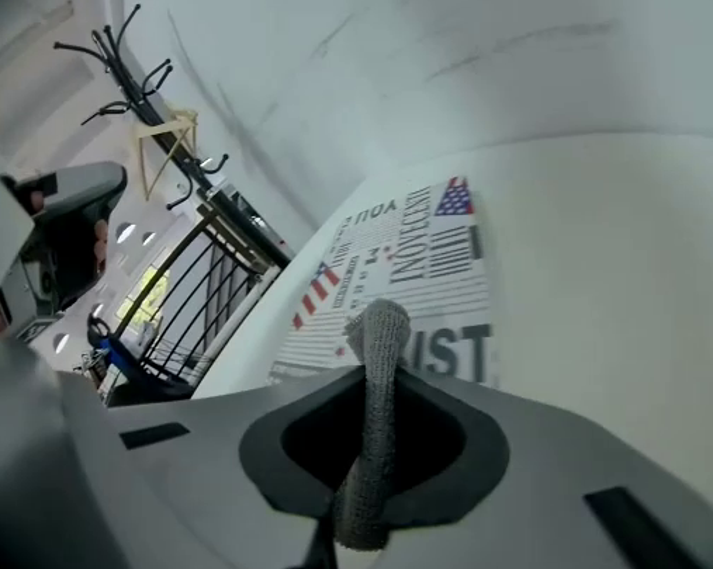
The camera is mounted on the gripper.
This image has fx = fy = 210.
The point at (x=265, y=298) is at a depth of 35.5 centimeters.
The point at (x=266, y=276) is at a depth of 227.0 centimeters.
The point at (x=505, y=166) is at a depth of 20.3 centimeters.
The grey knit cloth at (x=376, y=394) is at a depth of 9.5 centimeters.
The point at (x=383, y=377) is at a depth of 9.8 centimeters.
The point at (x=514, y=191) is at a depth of 17.2 centimeters.
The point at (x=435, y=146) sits 31.4 centimeters from the camera.
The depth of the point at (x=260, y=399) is 7.4 centimeters.
